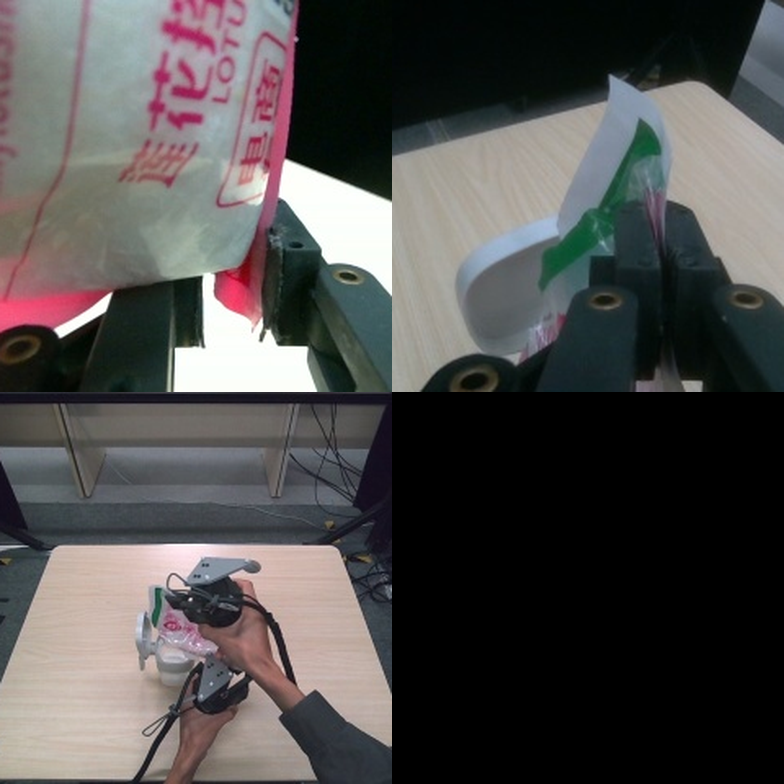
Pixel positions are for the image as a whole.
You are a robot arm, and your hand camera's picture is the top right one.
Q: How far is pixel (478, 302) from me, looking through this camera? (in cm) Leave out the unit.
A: 17.1
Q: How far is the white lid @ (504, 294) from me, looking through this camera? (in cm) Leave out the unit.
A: 17.8
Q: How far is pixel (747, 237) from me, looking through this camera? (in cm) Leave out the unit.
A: 40.4
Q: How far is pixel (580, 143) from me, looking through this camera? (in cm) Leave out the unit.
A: 49.4
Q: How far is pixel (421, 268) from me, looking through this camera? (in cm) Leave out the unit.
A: 36.6
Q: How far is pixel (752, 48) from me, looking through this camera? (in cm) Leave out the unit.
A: 204.4
